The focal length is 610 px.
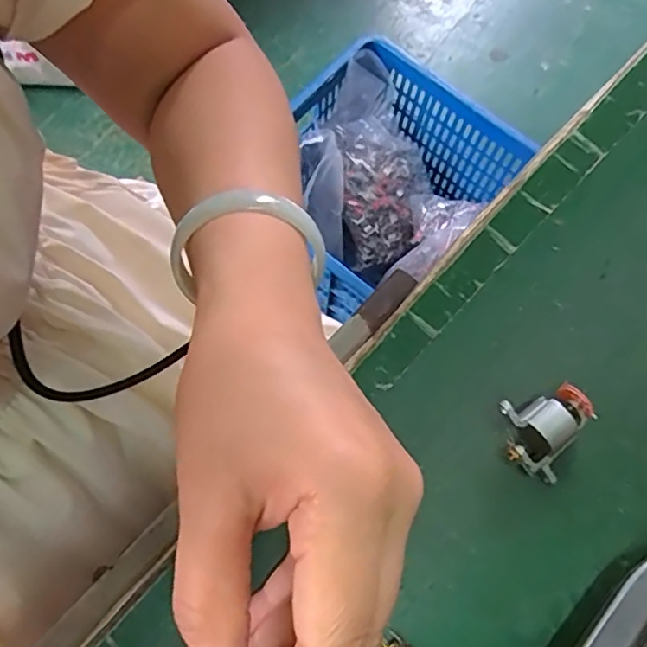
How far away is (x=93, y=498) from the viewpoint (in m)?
0.385

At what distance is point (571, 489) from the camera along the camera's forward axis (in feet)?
0.711

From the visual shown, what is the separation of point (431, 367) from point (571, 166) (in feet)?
0.359

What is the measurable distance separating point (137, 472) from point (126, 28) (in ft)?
0.892

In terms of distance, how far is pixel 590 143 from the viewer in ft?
0.855

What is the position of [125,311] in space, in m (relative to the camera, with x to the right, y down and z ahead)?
(-0.129, -0.008, 0.397)

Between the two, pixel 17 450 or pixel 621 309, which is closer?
pixel 621 309

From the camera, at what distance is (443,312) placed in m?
0.234

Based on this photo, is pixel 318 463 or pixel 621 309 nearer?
pixel 318 463

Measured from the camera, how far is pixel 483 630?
20.1cm

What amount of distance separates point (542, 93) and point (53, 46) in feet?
3.853

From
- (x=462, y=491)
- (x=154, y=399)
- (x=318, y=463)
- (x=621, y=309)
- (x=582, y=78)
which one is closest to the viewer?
(x=318, y=463)

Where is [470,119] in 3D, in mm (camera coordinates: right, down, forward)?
(220, -303, 905)

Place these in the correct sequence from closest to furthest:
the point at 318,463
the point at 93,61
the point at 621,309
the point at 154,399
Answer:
the point at 318,463, the point at 621,309, the point at 93,61, the point at 154,399

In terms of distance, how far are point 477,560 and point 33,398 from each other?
0.827ft

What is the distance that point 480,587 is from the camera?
0.204 meters

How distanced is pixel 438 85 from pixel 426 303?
2.521ft

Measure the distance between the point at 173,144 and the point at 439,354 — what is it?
148mm

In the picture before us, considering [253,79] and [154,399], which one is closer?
[253,79]

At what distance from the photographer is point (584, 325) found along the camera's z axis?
237 mm

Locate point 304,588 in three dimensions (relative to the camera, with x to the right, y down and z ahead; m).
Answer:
(-0.005, 0.062, 0.143)

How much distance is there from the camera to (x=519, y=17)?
1.304 m

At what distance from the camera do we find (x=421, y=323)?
0.232 meters
